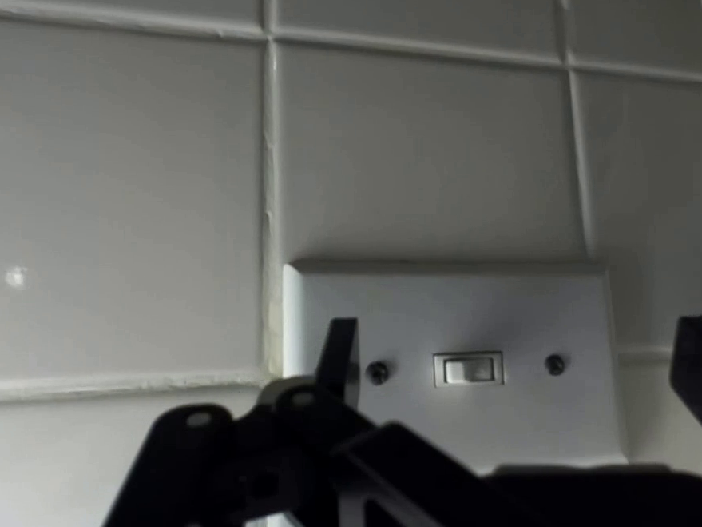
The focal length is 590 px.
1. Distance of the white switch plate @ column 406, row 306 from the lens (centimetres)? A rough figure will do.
18 cm
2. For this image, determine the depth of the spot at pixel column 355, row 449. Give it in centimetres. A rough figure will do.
9 cm
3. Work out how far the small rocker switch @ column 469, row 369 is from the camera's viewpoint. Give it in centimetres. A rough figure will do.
18 cm
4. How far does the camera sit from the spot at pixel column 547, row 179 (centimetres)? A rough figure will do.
21 cm
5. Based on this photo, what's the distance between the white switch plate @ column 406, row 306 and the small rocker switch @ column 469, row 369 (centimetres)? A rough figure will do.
3 cm
